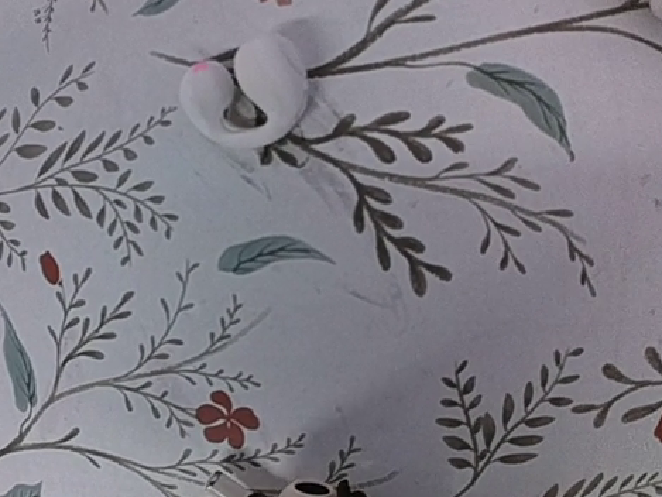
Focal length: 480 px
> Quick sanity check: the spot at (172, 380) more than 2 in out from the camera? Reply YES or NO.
YES
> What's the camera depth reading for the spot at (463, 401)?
3.7 in
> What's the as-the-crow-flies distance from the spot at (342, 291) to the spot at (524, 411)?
1.8 in
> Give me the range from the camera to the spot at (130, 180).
4.3 in
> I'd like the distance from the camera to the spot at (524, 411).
3.6 in
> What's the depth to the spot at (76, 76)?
4.5 in
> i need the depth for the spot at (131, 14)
4.4 in
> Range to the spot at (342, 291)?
3.9 in
